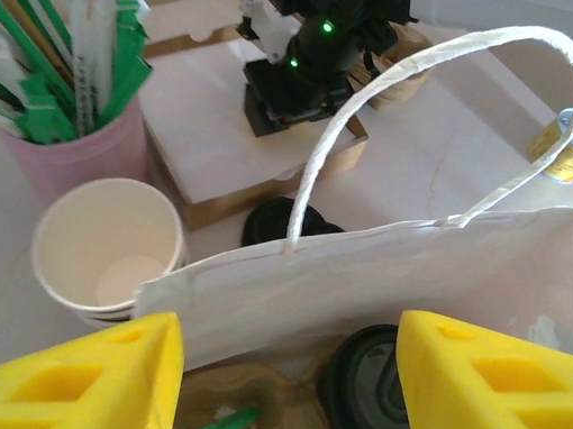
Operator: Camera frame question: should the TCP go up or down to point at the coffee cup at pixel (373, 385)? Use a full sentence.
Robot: To point right at the coffee cup at pixel (373, 385), the image-frame shift for the gripper is down.
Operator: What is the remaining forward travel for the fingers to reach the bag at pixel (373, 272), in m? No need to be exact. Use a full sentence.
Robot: Along the tool axis, the bag at pixel (373, 272) sits beyond the tool tip by 0.12 m.
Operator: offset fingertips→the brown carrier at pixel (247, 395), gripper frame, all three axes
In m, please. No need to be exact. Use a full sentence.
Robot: I can touch the brown carrier at pixel (247, 395) with my fingertips by moving 0.03 m left, 0.24 m down and 0.16 m forward.
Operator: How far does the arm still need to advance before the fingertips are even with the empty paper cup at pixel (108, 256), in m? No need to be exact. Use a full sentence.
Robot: In the pointing direction, the distance still to close between the jaws and the empty paper cup at pixel (108, 256) is 0.22 m.
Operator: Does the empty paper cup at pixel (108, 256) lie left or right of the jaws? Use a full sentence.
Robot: Aligning the TCP with the empty paper cup at pixel (108, 256) requires a shift to the left.
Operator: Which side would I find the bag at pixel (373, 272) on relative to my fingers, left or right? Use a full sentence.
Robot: Relative to the end effector, the bag at pixel (373, 272) falls on the right.
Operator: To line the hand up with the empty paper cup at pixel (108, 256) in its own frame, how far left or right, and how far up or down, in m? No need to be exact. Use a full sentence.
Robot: In the tool frame, pointing the fingers straight at the empty paper cup at pixel (108, 256) calls for a shift of 0.14 m left and 0.15 m down.
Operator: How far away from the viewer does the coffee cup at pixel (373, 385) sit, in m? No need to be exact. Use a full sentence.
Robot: From the viewpoint of this photo, the coffee cup at pixel (373, 385) is 0.27 m away.
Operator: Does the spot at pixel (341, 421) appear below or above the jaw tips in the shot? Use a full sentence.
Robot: The spot at pixel (341, 421) appears below the jaw tips in the shot.
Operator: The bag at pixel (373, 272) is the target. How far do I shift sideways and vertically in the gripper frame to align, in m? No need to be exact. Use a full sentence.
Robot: The alignment correction needed for the bag at pixel (373, 272) in gripper coordinates is 0.05 m right and 0.08 m down.
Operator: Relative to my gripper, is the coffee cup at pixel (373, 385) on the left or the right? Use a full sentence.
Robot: With respect to the fingers, the coffee cup at pixel (373, 385) is located on the right.
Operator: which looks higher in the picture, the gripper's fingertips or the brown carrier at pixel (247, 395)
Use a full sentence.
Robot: In the picture, the gripper's fingertips appear higher than the brown carrier at pixel (247, 395).
